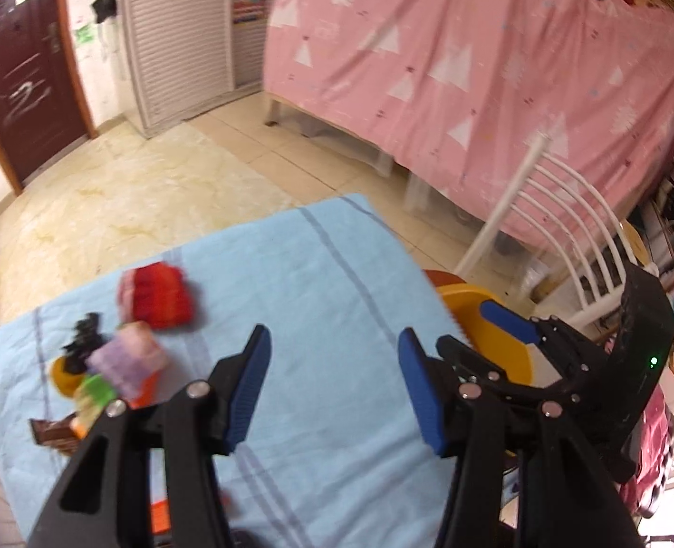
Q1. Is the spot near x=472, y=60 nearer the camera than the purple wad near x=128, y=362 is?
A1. nope

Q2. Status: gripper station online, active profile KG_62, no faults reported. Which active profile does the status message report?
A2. The status message reports the active profile as KG_62.

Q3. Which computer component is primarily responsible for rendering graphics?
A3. The graphics processing unit (GPU).

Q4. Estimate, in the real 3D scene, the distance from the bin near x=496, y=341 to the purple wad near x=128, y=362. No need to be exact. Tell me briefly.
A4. Around 0.53 meters.

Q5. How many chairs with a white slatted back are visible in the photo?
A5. One chair.

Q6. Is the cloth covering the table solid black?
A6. No, the cloth covering the table is light blue with darker stripes.

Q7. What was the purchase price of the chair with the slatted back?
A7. Cannot be determined from the photo.

